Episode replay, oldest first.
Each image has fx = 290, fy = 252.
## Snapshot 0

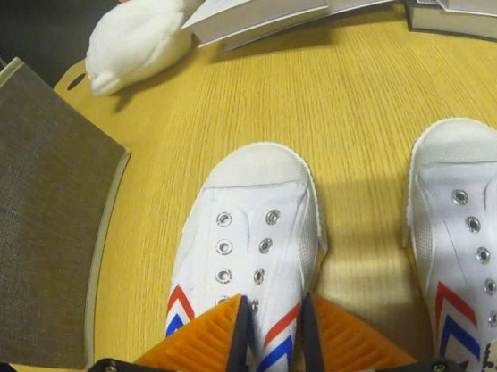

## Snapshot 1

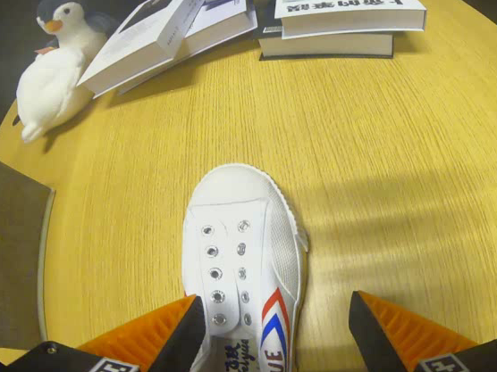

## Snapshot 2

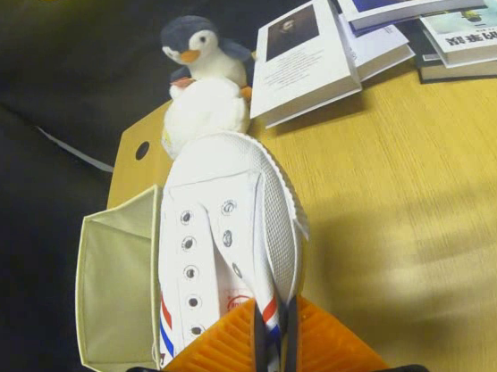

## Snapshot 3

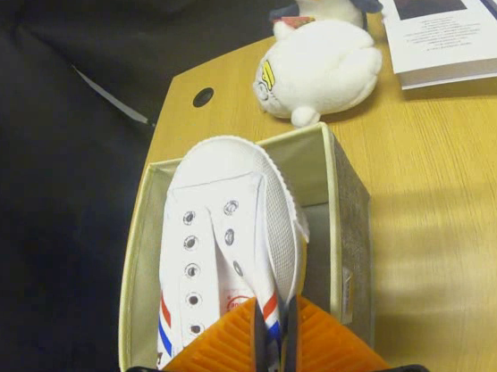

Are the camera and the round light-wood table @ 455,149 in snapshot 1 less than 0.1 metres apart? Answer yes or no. no
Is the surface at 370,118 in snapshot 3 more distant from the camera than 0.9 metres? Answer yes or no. no
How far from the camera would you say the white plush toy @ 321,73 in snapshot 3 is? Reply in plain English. Somewhere near 0.329 metres.
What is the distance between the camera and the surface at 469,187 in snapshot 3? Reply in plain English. I'd say 0.267 metres.
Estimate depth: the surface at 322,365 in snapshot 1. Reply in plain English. About 0.184 metres from the camera.
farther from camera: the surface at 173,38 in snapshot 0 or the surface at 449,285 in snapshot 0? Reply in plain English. The surface at 173,38 in snapshot 0.
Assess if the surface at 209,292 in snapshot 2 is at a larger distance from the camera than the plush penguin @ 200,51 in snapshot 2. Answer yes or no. no
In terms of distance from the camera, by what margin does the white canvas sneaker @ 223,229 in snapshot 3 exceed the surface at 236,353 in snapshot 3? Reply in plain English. The white canvas sneaker @ 223,229 in snapshot 3 sits 0.058 metres further back.
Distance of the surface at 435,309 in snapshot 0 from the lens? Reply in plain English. Roughly 0.105 metres from the viewpoint.
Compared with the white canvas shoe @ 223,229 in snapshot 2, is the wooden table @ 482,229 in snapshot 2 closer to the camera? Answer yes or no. no
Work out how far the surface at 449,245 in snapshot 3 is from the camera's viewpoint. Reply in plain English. Approximately 0.259 metres.
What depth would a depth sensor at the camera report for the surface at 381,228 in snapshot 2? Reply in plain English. Somewhere near 0.316 metres.
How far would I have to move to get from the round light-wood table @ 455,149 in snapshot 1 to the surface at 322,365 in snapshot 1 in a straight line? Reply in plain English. 0.243 metres
